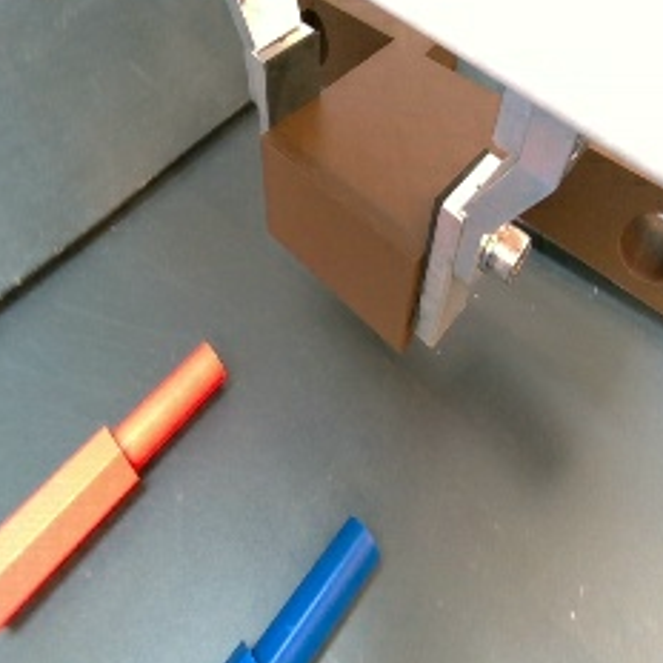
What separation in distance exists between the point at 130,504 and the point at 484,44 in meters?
0.168

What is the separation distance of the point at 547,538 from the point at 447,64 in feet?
0.486

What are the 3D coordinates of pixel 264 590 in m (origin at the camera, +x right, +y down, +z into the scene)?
(-0.024, 0.068, 0.157)

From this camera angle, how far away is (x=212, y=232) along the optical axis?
0.246m

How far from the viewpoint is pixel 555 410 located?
0.613 ft

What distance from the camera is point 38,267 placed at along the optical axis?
0.749 ft

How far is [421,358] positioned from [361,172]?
8.3 centimetres

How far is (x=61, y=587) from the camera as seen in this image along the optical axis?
0.160 meters

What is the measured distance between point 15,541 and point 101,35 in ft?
0.662

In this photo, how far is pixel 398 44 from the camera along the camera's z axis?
0.597ft

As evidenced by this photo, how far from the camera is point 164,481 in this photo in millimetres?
178

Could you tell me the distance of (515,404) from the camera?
0.620 feet

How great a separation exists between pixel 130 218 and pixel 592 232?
23.1 cm

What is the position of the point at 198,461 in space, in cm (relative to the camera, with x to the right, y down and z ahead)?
(-5.4, 4.0, 18.1)

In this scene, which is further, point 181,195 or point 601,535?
point 181,195

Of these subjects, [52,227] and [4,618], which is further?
[52,227]

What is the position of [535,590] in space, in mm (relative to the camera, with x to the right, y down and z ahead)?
(70, 67, 154)

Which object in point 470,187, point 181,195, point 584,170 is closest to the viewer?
point 470,187

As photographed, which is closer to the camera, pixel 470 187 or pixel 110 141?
pixel 470 187

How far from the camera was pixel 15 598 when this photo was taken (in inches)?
5.76

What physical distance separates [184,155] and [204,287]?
3.57 inches

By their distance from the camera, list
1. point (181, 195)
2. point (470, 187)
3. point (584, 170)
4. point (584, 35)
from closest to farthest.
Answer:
point (584, 35) → point (470, 187) → point (584, 170) → point (181, 195)

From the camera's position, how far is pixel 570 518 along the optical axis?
16.5 cm
